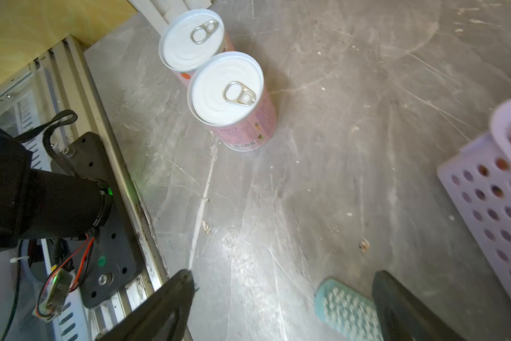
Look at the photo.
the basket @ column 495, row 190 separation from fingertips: 6 inches
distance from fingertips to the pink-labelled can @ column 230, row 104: 6 inches
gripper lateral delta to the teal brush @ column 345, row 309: 2 inches to the right
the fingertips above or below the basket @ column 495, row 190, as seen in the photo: below
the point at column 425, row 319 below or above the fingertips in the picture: below
